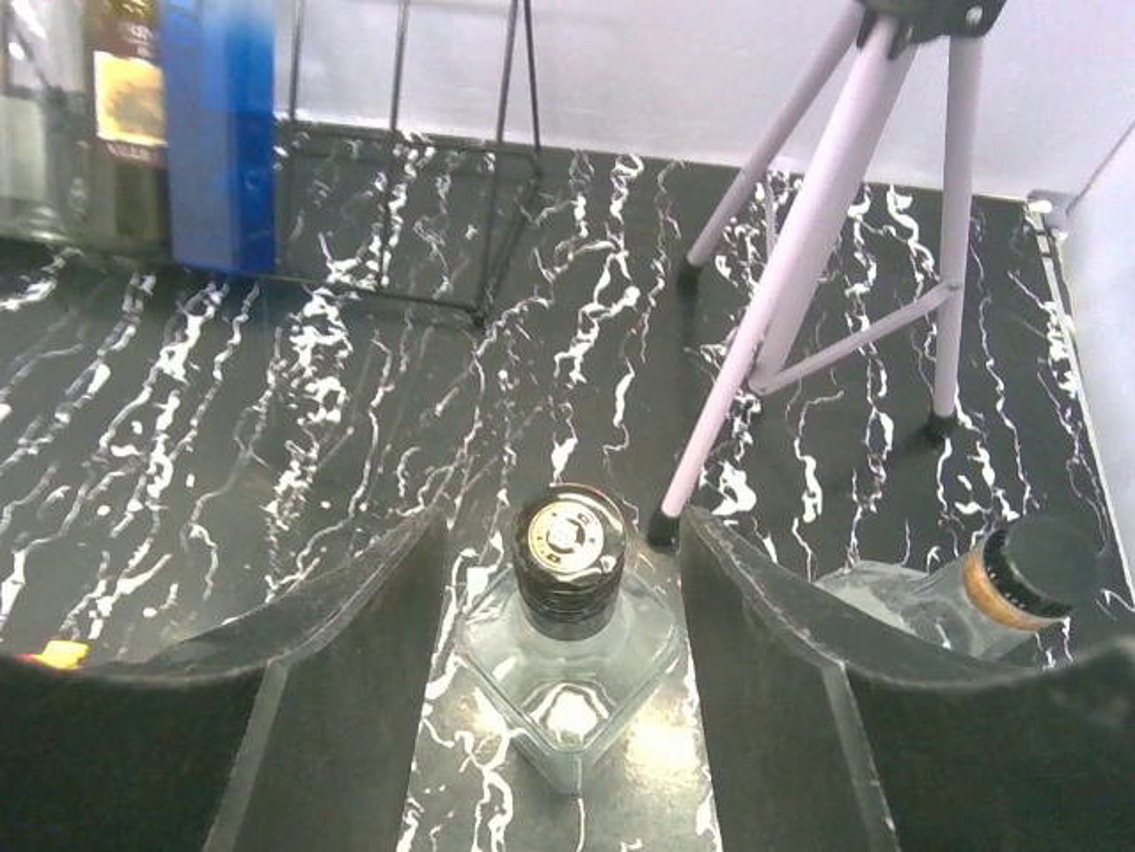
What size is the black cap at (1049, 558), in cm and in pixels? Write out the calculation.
Real size ≈ 2.8 cm
Endpoints: (1008, 600), (1075, 533)
Size in pixels = √((1075 - 1008)² + (600 - 533)²) = 95 px
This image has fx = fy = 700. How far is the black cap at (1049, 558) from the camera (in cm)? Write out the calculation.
Distance = focal length · real size / size in pixels = 700 · 2.8 / 95 = 20.6 cm
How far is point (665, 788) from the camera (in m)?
0.389
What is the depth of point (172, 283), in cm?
59.1
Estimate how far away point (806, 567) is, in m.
0.458
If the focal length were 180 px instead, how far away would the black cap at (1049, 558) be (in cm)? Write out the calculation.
Distance = focal length · real size / size in pixels = 180 · 2.8 / 95 = 5.3 cm
